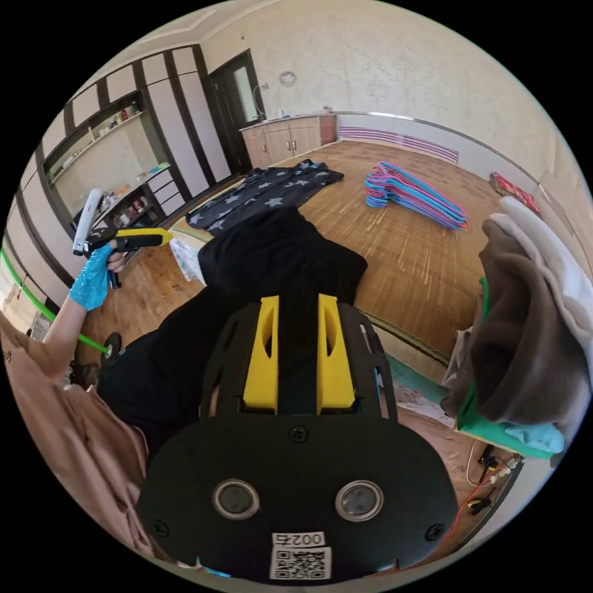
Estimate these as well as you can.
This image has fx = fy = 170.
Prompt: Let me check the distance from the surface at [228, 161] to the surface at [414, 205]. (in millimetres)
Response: approximately 3335 mm

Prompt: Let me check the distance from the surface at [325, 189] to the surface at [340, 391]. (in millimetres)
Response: approximately 698 mm

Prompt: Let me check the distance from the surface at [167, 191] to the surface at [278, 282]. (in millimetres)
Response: approximately 2957 mm

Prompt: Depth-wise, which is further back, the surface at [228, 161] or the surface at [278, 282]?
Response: the surface at [228, 161]

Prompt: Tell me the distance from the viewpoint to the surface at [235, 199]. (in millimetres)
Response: approximately 651 mm

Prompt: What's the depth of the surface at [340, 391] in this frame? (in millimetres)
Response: approximately 62 mm

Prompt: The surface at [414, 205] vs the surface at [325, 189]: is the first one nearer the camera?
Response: yes

